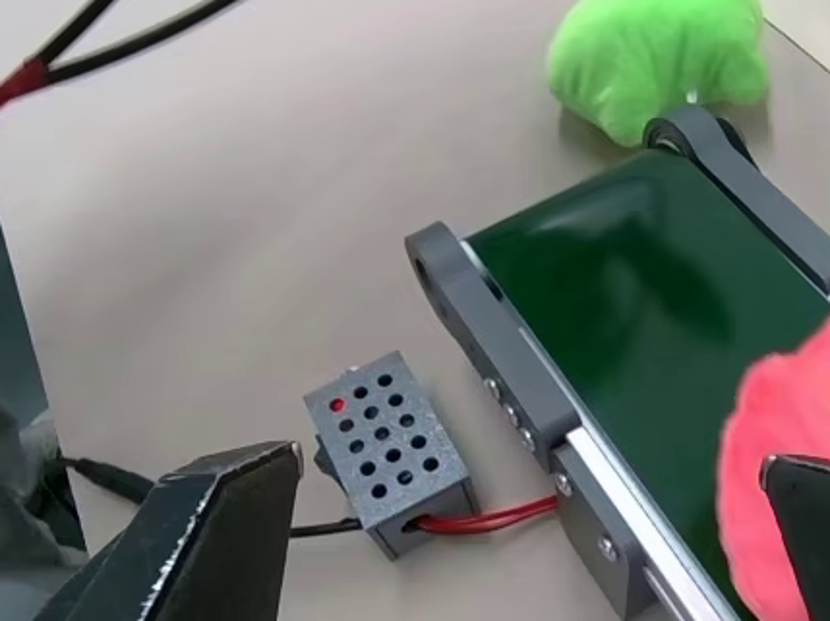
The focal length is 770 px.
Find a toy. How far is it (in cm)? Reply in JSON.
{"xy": [666, 31], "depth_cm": 31.6}
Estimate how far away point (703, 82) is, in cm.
32.4
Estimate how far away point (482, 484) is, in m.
0.278
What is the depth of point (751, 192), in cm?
24.8
